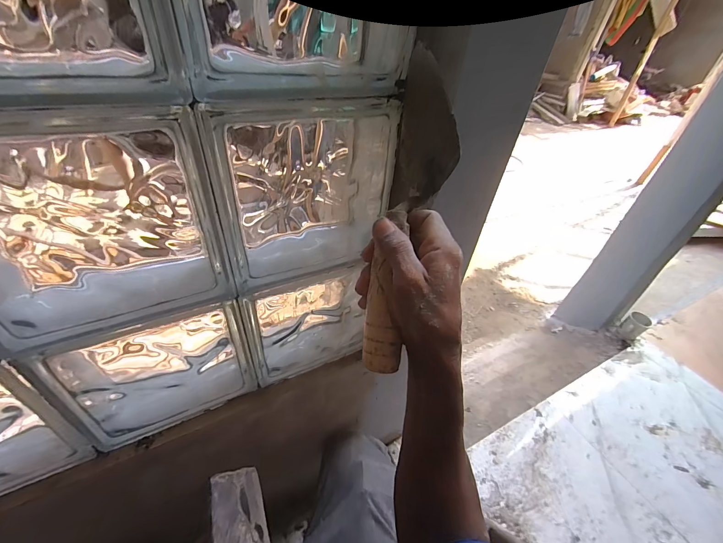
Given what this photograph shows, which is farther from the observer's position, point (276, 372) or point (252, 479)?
point (276, 372)

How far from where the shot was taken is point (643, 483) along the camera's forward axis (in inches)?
32.94

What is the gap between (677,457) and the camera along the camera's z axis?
919 millimetres

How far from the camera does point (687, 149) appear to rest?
2.989 ft

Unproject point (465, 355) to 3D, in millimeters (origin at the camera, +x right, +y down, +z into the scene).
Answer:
(401, 323, 1211)

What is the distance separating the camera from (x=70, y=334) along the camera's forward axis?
0.28m

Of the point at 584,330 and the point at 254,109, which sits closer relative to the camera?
the point at 254,109

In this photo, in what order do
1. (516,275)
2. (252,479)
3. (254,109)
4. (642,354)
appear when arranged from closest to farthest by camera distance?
(254,109) → (252,479) → (642,354) → (516,275)

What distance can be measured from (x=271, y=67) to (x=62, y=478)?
1.612 feet

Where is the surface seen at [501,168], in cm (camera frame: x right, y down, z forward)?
(18.4, -13.5, 41.4)

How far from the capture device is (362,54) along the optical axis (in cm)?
32.0

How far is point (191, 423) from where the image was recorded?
419 mm

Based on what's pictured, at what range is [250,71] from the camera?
9.29 inches

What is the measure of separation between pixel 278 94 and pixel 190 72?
0.204 ft

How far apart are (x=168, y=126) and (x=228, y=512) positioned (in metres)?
0.35

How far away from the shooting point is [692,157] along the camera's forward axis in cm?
90.2

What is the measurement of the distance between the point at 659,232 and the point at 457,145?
1.16 metres

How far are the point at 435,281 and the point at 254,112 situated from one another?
0.20 m

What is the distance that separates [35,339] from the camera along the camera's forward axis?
26.6 cm

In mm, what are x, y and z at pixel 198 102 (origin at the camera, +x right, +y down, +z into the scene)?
(-117, -121, 226)

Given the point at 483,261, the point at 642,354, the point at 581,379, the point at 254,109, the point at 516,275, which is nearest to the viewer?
the point at 254,109

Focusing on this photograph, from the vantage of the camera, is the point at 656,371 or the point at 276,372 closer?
the point at 276,372

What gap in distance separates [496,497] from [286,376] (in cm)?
69.3
